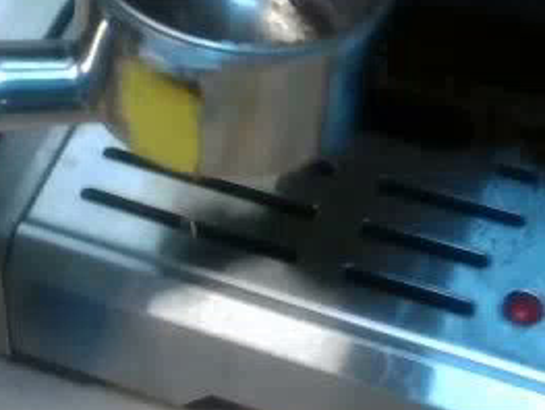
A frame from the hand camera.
Out of the surface at (477, 232) and the surface at (376, 13), which is closer in? -> the surface at (376, 13)
Estimate the real-world distance between the surface at (160, 363) and the surface at (322, 226). Give it in centimeters. A rough figure will do. Don't use digits. -> six centimetres
Which is the closer of the two, the surface at (94, 286) or the surface at (152, 40)? -> the surface at (152, 40)
How far back from the lens is the surface at (322, 226) in centimeters? A rough figure will do. Don't use digits. -> thirty-six centimetres
What depth does the camera see the surface at (287, 280) at in centimeters? A rough figure will do. Don't use digits. -> thirty-five centimetres
